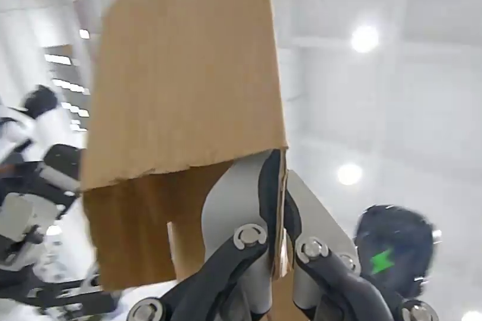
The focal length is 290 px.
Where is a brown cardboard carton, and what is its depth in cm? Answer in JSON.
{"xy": [186, 97], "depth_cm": 11.3}
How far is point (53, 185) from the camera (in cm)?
29.4
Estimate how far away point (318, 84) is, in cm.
527.9
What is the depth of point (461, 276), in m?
4.844
